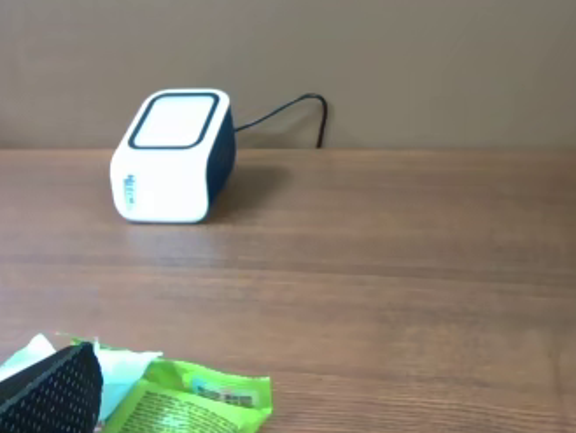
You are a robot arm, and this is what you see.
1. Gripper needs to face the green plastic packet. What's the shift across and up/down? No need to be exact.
left by 9 cm / down by 15 cm
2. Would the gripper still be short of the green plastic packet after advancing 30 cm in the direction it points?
no
